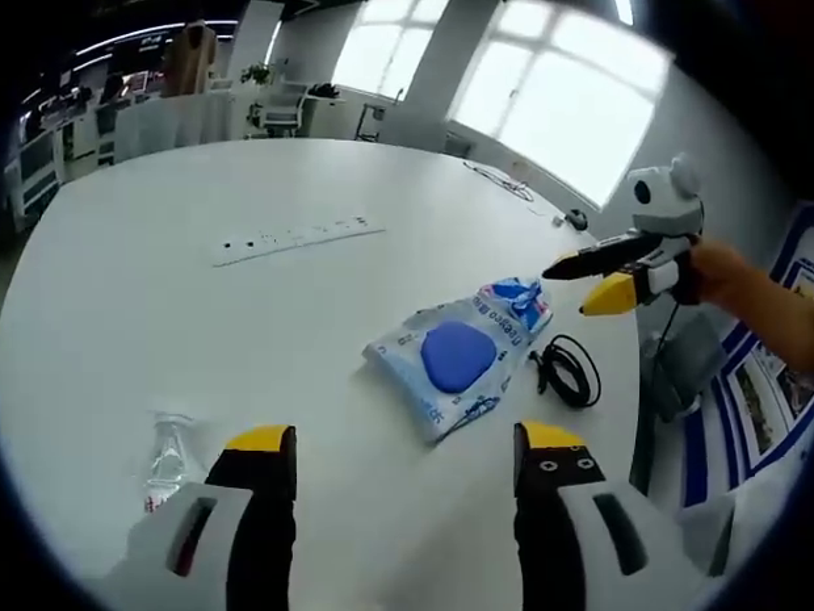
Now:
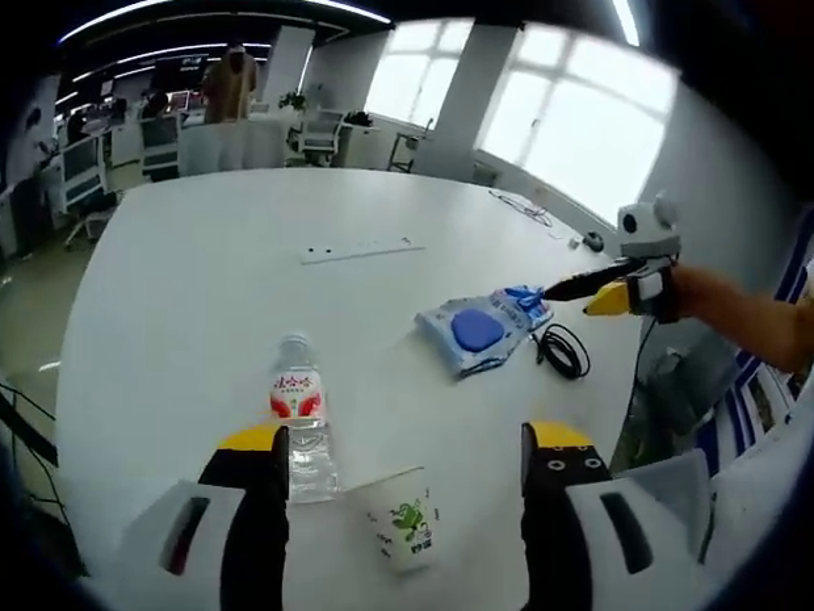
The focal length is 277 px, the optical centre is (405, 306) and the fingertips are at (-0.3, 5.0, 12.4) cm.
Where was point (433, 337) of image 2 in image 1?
[393, 380]
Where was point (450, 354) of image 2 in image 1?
[420, 406]
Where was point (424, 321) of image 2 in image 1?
[378, 356]
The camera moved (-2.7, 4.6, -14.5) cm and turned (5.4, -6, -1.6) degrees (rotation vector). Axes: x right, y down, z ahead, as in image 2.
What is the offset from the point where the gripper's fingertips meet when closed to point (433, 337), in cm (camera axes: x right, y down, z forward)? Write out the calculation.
Same point in image 1: (393, 380)
Lens distortion: small
Corrected for the turn = (393, 380) rotated by (-5.4, 6, 1.6) degrees = (420, 409)
Parallax in y = 409 − 337 = 72 px
Pixels from centre = 409 − 306 = 103 px
Depth = (focal length × move down − pixels from centre × move ahead) / parallax = (277 × 4.6 − 103 × (-14.5)) / 72 = (1274.2 − (-1493.5)) / 72 = 2767.7 / 72 = 38.4 cm
Right of the camera = (x − centre x) × depth / focal length = (433 − 405) × 38.4 / 277 = 3.9 cm
Down from the camera = (y − centre y) × depth / focal length = (337 − 306) × 38.4 / 277 = 4.3 cm
Offset = (right, down, depth) − fingertips = (3.9, 4.3, 38.4) − (-0.3, 5.0, 12.4) = (4.2, -0.7, 26.0) cm
Between the fingers? no
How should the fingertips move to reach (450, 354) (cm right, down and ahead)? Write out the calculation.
Same point in image 1: (420, 406)
Lens distortion: small
Corrected for the turn = (420, 406) rotated by (-5.4, 6, 1.6) degrees = (447, 439)
Parallax in y = 439 − 354 = 85 px
Pixels from centre = 439 − 306 = 133 px
Depth = (focal length × move down − pixels from centre × move ahead) / parallax = (277 × 4.6 − 133 × (-14.5)) / 85 = (1274.2 − (-1928.5)) / 85 = 3202.7 / 85 = 37.7 cm
Right of the camera ≈ 6.3 cm
Down from the camera ≈ 6.6 cm
Offset = (right, down, depth) − fingertips = (6.3, 6.6, 37.7) − (-0.3, 5.0, 12.4) = (6.6, 1.6, 25.3) cm
Between the fingers? no
